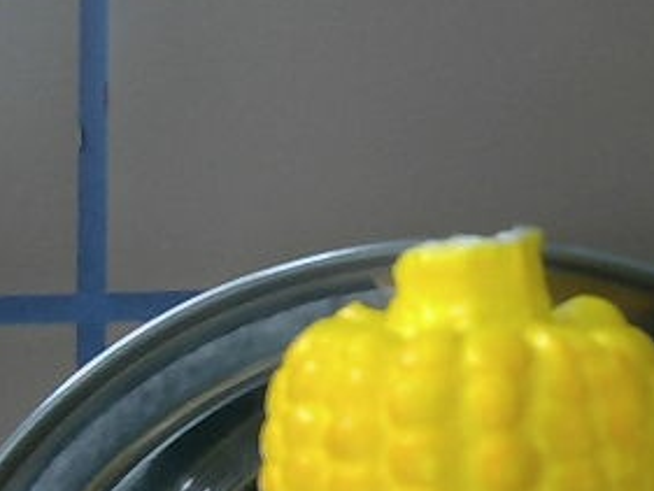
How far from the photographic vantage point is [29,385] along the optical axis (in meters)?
0.362

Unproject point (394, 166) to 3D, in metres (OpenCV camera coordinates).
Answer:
(0.022, -0.026, 0.358)

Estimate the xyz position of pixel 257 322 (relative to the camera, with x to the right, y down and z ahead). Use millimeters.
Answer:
(-15, 16, 228)

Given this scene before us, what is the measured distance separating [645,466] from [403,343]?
0.097ft

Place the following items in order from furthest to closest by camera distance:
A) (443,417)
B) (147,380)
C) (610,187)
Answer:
(610,187) → (147,380) → (443,417)

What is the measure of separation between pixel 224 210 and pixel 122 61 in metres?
0.063

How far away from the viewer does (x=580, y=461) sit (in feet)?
0.362

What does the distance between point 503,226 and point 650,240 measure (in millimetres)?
47

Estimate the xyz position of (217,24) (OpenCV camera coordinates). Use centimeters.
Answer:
(-3.6, -7.4, 37.7)

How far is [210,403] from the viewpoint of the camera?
236mm

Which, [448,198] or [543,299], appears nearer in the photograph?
[543,299]

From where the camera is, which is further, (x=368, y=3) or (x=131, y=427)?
(x=368, y=3)

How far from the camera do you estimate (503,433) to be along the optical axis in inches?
4.31

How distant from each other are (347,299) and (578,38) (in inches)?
6.87

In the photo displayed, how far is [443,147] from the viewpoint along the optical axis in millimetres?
357

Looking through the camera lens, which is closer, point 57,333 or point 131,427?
point 131,427

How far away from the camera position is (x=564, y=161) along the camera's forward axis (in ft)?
1.149

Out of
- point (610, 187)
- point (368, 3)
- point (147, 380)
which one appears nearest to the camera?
point (147, 380)

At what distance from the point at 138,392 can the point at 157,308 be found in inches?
5.24

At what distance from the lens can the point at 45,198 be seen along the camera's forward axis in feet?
1.226

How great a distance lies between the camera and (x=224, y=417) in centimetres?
24.4

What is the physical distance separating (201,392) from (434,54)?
173mm

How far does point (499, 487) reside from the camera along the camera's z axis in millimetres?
108
